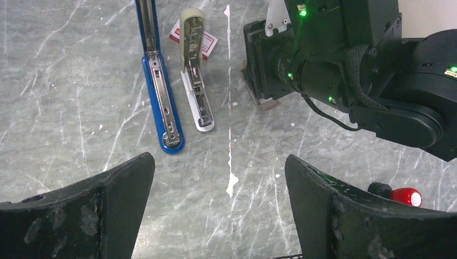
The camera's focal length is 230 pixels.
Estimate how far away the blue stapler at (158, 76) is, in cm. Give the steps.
Real size ≈ 3.3 cm
Endpoints: (146, 79), (167, 74)
Size in the image = √((167 - 146)² + (79 - 74)²) = 22 px
Distance = focal length × real size / size in the image = 230 × 3.3 / 22 = 34.5 cm
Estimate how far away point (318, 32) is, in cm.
17.7
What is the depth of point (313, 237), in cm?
10.0
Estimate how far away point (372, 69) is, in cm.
17.3
